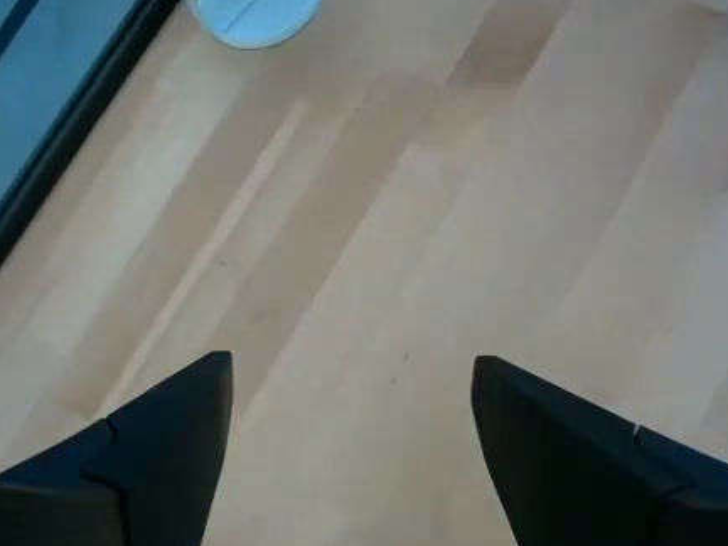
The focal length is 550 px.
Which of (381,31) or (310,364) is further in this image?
(381,31)

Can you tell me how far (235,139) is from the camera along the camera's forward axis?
41.5 centimetres

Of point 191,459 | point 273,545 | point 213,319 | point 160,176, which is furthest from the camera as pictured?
point 160,176

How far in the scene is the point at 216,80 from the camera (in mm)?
430

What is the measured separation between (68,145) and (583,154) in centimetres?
38.9

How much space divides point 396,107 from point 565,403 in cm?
35.0

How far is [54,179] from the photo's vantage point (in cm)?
42.1

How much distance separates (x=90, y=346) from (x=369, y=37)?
0.316 m

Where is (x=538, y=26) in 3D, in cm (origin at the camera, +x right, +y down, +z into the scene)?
(12.3, -17.7, 40.9)

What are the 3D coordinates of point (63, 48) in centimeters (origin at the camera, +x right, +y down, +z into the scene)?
(-90.7, -68.1, 155.0)

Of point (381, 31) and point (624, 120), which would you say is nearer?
point (624, 120)

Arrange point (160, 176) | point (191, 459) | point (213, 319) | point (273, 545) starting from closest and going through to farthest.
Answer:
1. point (191, 459)
2. point (273, 545)
3. point (213, 319)
4. point (160, 176)

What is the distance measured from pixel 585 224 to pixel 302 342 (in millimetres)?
199

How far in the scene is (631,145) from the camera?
379 millimetres

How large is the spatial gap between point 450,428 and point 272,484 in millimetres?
120

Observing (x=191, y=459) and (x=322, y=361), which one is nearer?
(x=191, y=459)

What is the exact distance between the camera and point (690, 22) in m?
0.396

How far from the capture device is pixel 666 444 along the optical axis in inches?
2.91

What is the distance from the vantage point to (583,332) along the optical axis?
1.155 ft

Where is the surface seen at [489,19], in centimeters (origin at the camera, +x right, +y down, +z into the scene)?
(9.0, -18.6, 41.5)

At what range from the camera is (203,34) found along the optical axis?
1.454ft

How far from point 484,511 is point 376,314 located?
13.6 cm

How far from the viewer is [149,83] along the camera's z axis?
1.434ft
